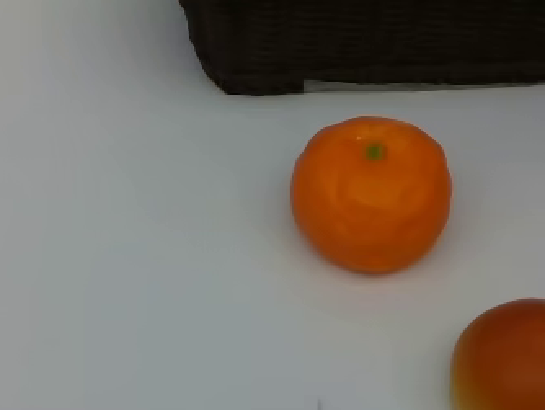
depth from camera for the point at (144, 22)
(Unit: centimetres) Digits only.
54.4
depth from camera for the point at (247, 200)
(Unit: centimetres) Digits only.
46.2
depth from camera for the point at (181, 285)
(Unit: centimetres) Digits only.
42.8
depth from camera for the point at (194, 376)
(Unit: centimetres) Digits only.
39.8
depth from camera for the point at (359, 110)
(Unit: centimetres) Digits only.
50.4
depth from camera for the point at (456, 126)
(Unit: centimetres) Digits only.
49.8
